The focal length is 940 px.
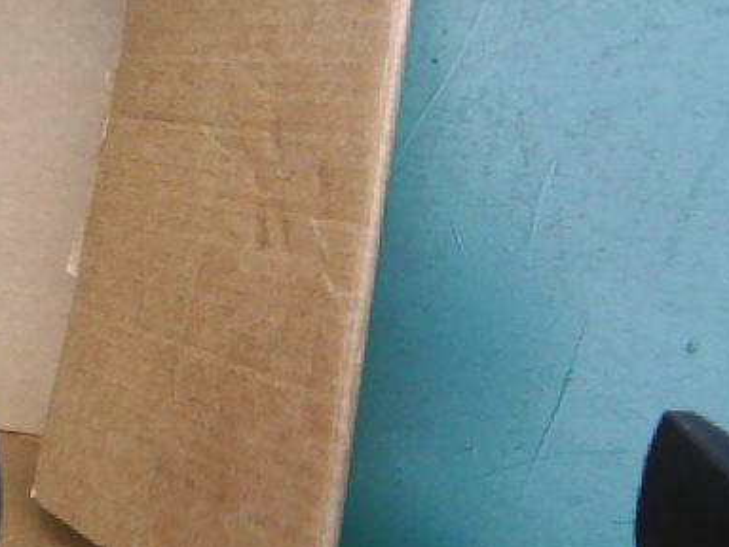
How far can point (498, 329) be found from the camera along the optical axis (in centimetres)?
29.0

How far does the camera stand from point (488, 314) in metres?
0.290

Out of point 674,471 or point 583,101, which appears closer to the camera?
point 674,471

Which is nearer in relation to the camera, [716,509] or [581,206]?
[716,509]

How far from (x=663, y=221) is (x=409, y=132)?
80mm

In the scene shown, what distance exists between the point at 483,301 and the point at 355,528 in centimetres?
8.0

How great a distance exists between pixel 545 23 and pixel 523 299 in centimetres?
8.4

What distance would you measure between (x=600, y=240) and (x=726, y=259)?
3.6cm

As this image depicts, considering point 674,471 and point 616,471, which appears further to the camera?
point 616,471

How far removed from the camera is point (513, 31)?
0.288 metres

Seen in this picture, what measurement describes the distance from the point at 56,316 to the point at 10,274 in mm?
20

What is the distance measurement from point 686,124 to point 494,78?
58 mm

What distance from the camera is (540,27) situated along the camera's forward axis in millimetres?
288

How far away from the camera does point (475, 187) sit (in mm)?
290

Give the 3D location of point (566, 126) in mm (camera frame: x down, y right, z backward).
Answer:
(-45, 61, -288)

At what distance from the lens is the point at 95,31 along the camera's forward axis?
0.293 meters

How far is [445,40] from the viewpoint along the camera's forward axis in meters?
0.289

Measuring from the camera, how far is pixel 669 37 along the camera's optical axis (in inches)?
11.25

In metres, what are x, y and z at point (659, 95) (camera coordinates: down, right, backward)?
(-0.054, 0.088, -0.286)

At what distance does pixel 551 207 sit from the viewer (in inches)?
11.36

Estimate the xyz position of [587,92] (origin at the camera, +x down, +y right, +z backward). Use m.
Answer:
(-0.055, 0.068, -0.287)
